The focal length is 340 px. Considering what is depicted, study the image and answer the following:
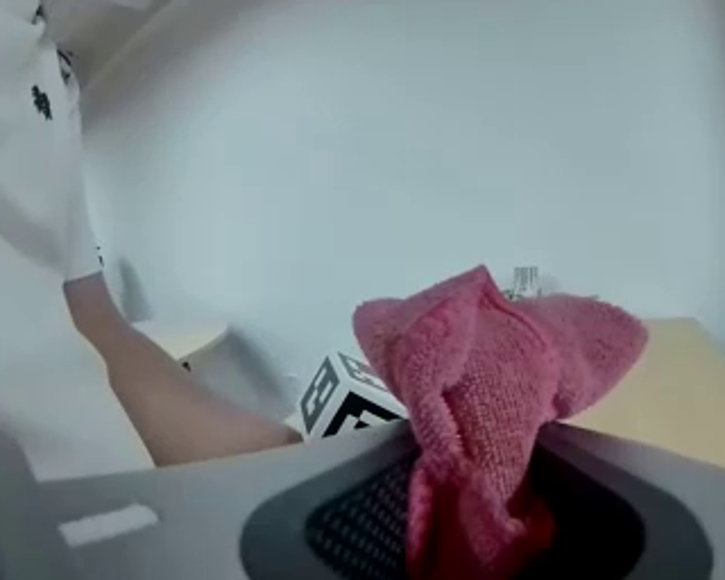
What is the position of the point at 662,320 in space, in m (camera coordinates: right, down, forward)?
(0.903, 0.122, 0.787)

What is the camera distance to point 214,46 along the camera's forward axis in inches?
62.87

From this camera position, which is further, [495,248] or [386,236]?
[386,236]

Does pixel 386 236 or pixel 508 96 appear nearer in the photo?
pixel 508 96

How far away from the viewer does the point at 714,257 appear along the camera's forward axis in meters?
0.670

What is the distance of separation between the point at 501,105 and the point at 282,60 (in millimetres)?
1008

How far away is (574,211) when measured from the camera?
89.3cm

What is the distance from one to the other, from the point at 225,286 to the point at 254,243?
1.218 ft

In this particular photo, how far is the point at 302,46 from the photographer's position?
51.01 inches

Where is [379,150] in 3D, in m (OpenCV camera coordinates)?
(0.044, -0.509, 1.215)

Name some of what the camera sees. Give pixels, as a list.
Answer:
- cloth [490,347]

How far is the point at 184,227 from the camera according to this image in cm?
201.7

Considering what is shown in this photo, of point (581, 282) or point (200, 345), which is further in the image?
point (200, 345)

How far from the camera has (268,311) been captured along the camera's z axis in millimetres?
1766

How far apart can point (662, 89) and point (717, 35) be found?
10.99 inches

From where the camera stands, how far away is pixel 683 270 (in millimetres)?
740

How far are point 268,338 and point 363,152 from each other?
3.466 ft

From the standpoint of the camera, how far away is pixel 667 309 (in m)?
0.795
